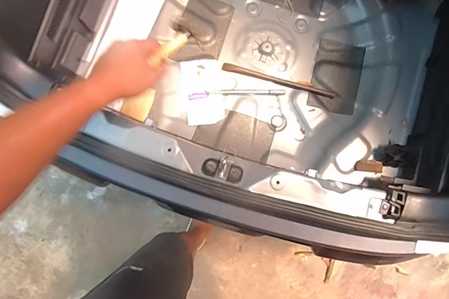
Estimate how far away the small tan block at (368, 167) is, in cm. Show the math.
Edges: (354, 164), (383, 168)
True size ≈ 8.1 cm
Size in pixels = sqrt((383 - 354)^2 + (168 - 164)^2) = 29 px
Focal length ≈ 300 px
Distance from the camera = focal length * true size / size in pixels = 300 * 8.1 / 29 = 83.8 cm
